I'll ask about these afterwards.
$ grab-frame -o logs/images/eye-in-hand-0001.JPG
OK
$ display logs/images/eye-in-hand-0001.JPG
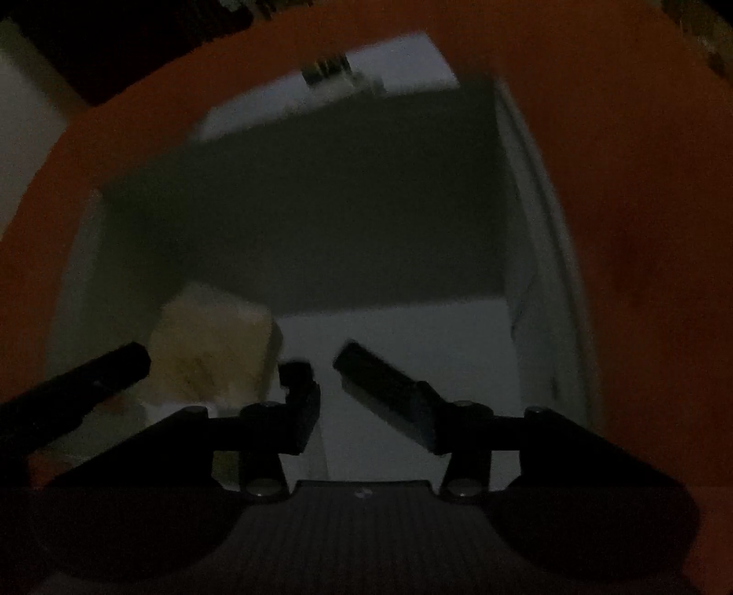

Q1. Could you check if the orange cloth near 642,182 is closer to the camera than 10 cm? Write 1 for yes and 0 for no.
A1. 0

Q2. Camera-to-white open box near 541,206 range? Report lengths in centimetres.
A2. 13.6 cm

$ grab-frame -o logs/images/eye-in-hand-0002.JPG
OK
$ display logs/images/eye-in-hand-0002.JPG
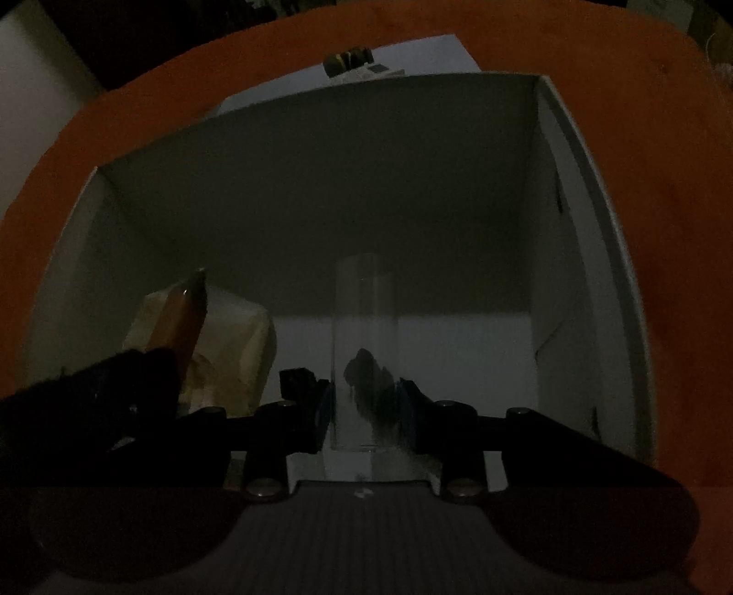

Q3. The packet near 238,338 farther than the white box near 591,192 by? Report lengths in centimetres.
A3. 13.4 cm

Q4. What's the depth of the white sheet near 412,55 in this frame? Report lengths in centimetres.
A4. 37.7 cm

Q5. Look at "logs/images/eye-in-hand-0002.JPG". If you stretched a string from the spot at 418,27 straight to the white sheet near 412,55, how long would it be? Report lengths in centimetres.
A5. 14.2 cm

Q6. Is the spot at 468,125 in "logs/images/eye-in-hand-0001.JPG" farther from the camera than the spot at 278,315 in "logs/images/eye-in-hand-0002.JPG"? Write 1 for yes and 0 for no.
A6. 0

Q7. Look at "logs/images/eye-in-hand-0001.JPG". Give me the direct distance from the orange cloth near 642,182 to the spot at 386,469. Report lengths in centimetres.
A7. 39.1 cm

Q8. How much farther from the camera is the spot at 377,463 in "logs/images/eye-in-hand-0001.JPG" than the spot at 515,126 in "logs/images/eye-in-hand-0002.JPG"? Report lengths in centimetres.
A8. 8.5 cm

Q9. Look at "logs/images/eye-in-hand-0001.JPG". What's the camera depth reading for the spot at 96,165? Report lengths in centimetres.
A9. 59.8 cm

